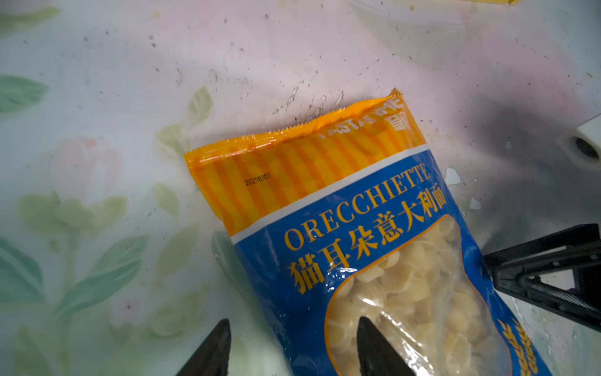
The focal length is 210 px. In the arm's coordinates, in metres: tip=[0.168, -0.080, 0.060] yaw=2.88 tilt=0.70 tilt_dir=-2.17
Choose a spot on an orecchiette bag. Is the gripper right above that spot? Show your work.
Orecchiette bag: at (341, 228)
Going straight down, the gripper lands at: (279, 313)
Gap right in the picture ~ 0.034 m
Gap up in the picture ~ 0.043 m
Picture right, in the arm's axes = (cos(yaw), sin(yaw)) = (cos(2.88), sin(2.88)) = (-0.966, 0.259)
Picture up, in the arm's axes = (-sin(yaw), cos(yaw)) = (-0.259, -0.966)
Move = gap right * picture right + gap up * picture up = 0.034 * (-0.966, 0.259) + 0.043 * (-0.259, -0.966) = (-0.044, -0.033) m
New position = tip + move = (0.168, -0.080) + (-0.044, -0.033) = (0.124, -0.113) m
Distance to move = sqrt((-0.044)**2 + (-0.033)**2) = 0.055 m
Lined up (within 0.02 m)? 0.055 >= 0.02, so no
